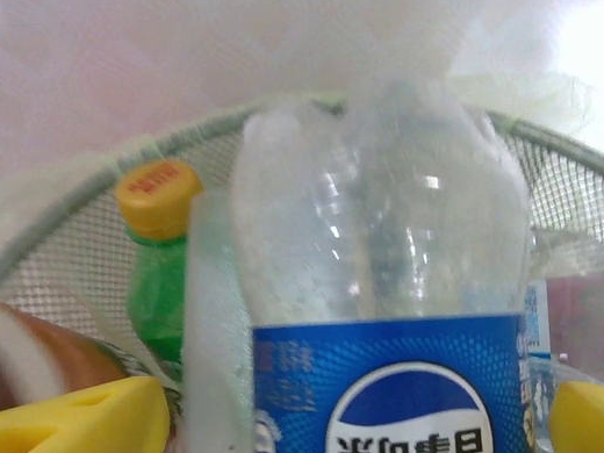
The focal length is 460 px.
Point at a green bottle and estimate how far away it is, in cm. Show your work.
Pixel: (155, 193)
Endpoints: (142, 340), (161, 160)
Apparent span = sqrt((161 - 142)^2 + (340 - 160)^2) = 181 px
Actual span ≈ 7.0 cm
Depth = focal length * actual span / apparent span = 460 * 7.0 / 181 = 17.8 cm
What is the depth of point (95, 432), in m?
0.072
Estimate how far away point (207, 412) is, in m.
0.132
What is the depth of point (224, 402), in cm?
13.1
